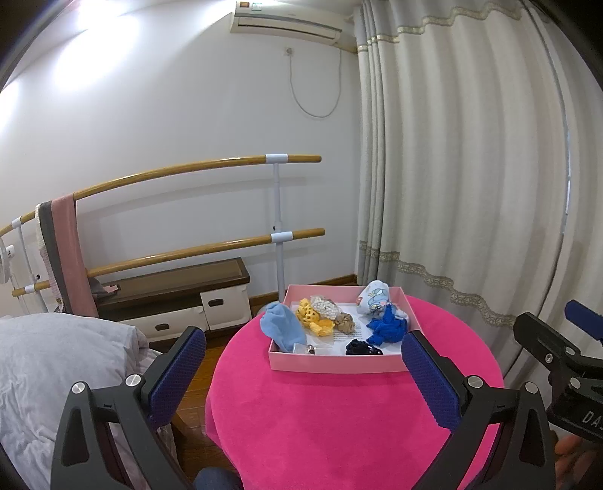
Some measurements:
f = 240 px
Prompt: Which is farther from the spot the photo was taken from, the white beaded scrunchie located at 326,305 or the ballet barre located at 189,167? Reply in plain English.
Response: Measured from the camera, the farther of the white beaded scrunchie located at 326,305 and the ballet barre located at 189,167 is the ballet barre.

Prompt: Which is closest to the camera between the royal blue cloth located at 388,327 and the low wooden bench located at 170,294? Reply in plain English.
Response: Of the two, the royal blue cloth located at 388,327 and the low wooden bench located at 170,294, the one nearest the camera is the royal blue cloth.

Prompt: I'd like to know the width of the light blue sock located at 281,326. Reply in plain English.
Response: The light blue sock located at 281,326 measures 10.4 cm across.

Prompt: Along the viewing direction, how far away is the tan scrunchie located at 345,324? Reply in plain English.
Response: The z-distance from the camera to the tan scrunchie located at 345,324 is 53.3 cm.

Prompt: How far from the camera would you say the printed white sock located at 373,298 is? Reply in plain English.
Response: Looking through the camera, the printed white sock located at 373,298 is about 55.3 cm away.

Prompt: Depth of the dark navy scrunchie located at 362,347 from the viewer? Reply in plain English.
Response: The dark navy scrunchie located at 362,347 sits 45.4 cm from the camera.

